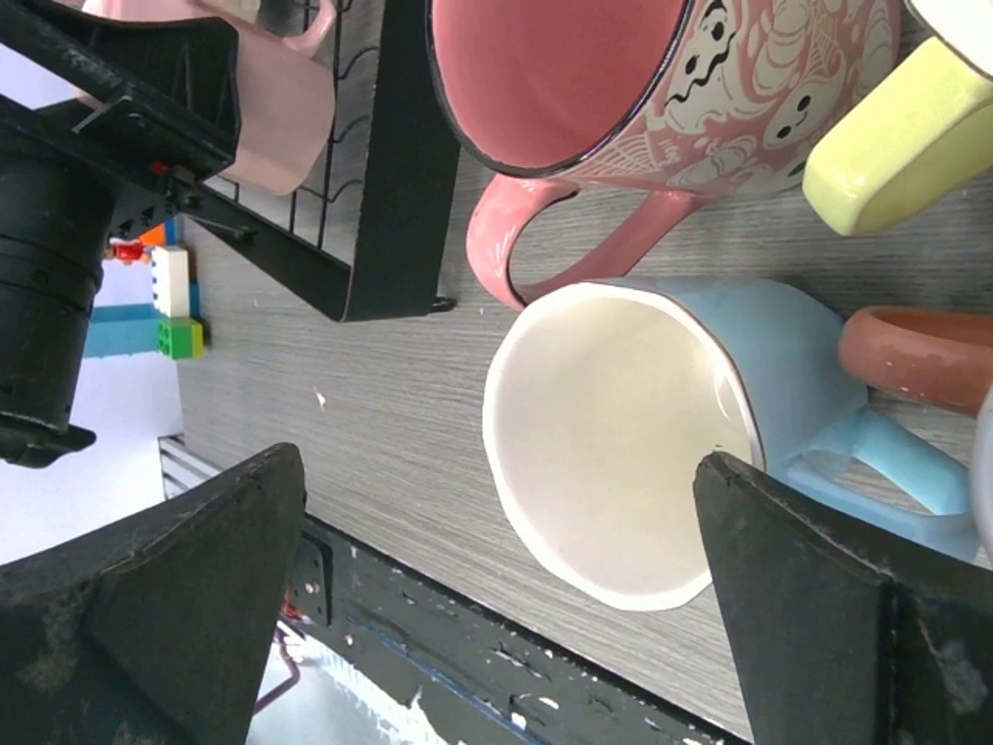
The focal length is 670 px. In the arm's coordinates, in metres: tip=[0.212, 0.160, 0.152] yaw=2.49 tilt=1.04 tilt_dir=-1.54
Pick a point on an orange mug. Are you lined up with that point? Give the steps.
Orange mug: at (928, 356)
Going straight down, the gripper lands at: (681, 417)
Gap right in the image ~ 0.068 m
Gap up in the image ~ 0.025 m
Image right, in the arm's axes = (cos(yaw), sin(yaw)) = (cos(2.49), sin(2.49)) = (-0.795, 0.606)
Image up, in the arm's axes = (-sin(yaw), cos(yaw)) = (-0.606, -0.795)
Move = gap right * image right + gap up * image up = 0.068 * (-0.795, 0.606) + 0.025 * (-0.606, -0.795) = (-0.069, 0.021) m
Target = tip + move = (0.212, 0.160) + (-0.069, 0.021) = (0.143, 0.181) m
Length of the move = sqrt((-0.069)**2 + 0.021**2) = 0.072 m
Lined up (within 0.02 m)? 0.072 >= 0.02, so no
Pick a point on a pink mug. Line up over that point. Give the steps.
Pink mug: at (284, 81)
Going straight down, the gripper lands at: (681, 417)
Gap right in the image ~ -0.239 m
Gap up in the image ~ 0.145 m
Image right, in the arm's axes = (cos(yaw), sin(yaw)) = (cos(2.49), sin(2.49)) = (-0.795, 0.606)
Image up, in the arm's axes = (-sin(yaw), cos(yaw)) = (-0.606, -0.795)
Move = gap right * image right + gap up * image up = -0.239 * (-0.795, 0.606) + 0.145 * (-0.606, -0.795) = (0.102, -0.260) m
Target = tip + move = (0.212, 0.160) + (0.102, -0.260) = (0.314, -0.100) m
Length of the move = sqrt(0.102**2 + (-0.260)**2) = 0.279 m
Lined up before the move (within 0.02 m)? 0.279 >= 0.02, so no
